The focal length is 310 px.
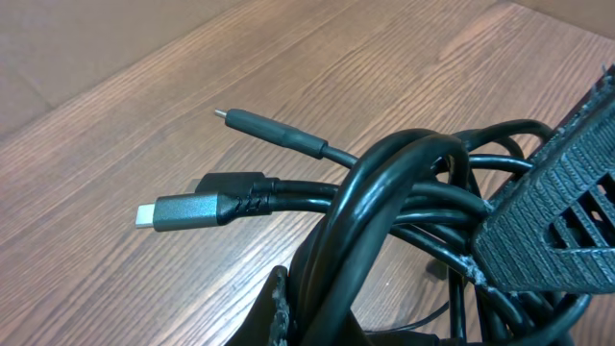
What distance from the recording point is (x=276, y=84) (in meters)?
0.49

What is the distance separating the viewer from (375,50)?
53.6cm

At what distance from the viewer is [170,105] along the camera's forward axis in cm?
46.7

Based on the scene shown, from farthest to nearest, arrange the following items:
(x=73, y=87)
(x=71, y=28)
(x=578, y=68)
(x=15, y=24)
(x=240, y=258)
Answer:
1. (x=578, y=68)
2. (x=73, y=87)
3. (x=71, y=28)
4. (x=15, y=24)
5. (x=240, y=258)

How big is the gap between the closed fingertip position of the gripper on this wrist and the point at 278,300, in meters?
0.03

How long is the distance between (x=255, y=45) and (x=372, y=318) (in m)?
0.46

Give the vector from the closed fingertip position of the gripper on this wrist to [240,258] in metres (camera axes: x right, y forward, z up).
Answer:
(-0.074, 0.252, -0.060)

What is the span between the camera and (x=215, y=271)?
13.33 inches

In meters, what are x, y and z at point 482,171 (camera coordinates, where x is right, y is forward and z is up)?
(0.227, 0.404, 0.003)

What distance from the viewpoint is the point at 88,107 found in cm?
46.6

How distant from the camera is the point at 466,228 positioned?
0.294 ft

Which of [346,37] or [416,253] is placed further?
[346,37]

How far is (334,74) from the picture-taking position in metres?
0.50

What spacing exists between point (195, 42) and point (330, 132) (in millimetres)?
304

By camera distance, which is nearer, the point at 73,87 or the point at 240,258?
the point at 240,258

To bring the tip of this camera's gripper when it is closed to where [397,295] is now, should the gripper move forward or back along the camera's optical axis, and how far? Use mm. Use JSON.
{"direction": "forward", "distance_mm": 232}

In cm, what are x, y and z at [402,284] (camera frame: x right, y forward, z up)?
(10.0, 33.2, -11.9)

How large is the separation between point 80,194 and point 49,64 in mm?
198

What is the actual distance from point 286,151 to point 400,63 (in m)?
0.26

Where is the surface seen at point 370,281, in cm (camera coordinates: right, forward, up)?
(6.6, 33.5, -11.5)

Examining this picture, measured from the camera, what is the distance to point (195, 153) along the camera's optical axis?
0.42 metres

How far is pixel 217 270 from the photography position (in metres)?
0.34

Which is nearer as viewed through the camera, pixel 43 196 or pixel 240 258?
pixel 240 258

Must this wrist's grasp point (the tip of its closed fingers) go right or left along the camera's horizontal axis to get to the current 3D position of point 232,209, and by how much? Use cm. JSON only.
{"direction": "left", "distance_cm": 2.1}

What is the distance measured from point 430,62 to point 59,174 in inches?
22.54

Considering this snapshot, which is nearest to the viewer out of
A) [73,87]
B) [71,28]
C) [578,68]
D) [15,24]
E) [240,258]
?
[240,258]
